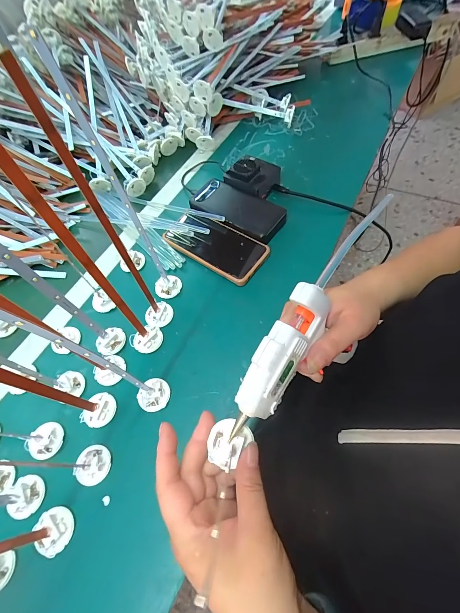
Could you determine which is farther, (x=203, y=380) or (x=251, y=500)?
(x=203, y=380)

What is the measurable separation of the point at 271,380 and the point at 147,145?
0.545 m

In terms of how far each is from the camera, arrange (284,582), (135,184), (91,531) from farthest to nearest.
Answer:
1. (135,184)
2. (91,531)
3. (284,582)

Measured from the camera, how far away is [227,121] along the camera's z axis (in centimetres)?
60.8

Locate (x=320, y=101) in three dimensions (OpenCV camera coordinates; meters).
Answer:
(0.202, -0.457, 0.630)

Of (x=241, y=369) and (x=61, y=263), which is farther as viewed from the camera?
(x=61, y=263)

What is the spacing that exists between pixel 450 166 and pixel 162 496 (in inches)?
75.92

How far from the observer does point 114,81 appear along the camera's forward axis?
586 millimetres

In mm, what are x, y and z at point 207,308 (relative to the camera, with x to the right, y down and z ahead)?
(-33, 3, 404)

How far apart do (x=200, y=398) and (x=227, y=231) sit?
263 millimetres

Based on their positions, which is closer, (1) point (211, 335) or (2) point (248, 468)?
(2) point (248, 468)

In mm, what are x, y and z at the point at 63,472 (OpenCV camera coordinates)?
(-185, 184, 313)

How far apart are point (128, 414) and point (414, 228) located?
57.14 inches

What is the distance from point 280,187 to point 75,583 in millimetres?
570

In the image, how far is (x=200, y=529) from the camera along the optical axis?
192 mm

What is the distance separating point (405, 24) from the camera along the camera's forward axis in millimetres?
639

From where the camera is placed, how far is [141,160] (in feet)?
1.777

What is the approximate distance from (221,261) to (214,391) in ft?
0.614

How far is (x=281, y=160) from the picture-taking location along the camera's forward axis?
1.782ft

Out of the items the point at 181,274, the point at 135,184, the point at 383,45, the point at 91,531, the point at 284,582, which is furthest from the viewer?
the point at 383,45

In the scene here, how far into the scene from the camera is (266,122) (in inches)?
23.33

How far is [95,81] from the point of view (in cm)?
59.7

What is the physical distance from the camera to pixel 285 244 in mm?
448
